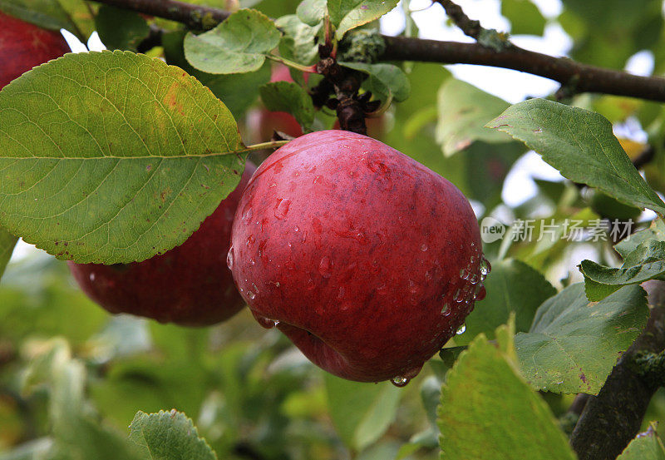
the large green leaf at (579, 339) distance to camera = 0.30 m
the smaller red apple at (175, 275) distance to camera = 0.36 m
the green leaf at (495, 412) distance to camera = 0.24 m
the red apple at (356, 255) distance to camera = 0.28 m
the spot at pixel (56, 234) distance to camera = 0.30 m
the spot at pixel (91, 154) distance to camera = 0.31 m
